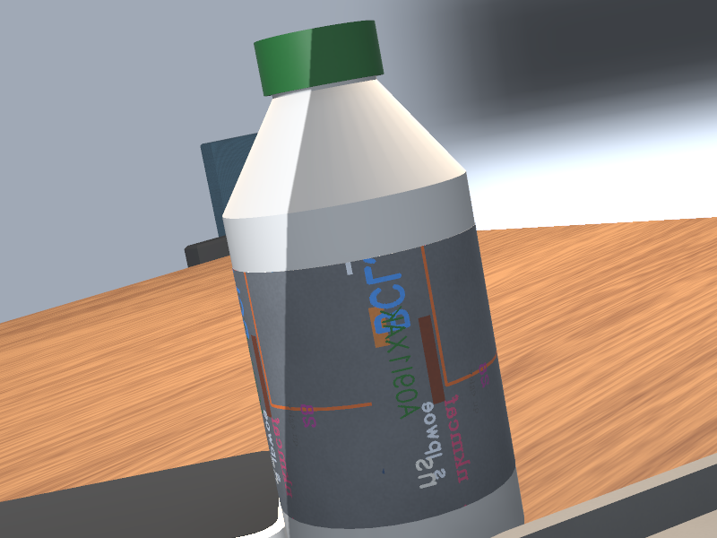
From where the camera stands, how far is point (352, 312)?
252mm

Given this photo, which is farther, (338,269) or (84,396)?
(84,396)

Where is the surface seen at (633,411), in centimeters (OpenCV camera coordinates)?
(8.7, 4.5, 35.6)

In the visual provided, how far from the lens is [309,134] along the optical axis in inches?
10.13

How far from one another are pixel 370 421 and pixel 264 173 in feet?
0.204

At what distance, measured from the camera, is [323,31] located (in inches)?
10.15

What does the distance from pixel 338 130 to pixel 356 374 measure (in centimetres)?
5.6

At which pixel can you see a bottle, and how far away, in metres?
[367,306], 0.252 metres

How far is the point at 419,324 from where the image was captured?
0.836 feet

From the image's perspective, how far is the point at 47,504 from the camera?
345 millimetres

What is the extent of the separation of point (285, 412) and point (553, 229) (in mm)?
526

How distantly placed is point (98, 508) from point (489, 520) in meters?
0.126

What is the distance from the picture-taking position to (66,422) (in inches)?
18.80

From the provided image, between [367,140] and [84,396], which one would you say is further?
[84,396]

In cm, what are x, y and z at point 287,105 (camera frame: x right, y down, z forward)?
(-1.7, -3.9, 26.4)

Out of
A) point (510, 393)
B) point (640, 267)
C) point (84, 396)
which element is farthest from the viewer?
point (640, 267)

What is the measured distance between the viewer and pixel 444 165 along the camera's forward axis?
0.263 meters

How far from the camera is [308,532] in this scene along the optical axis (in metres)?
0.271
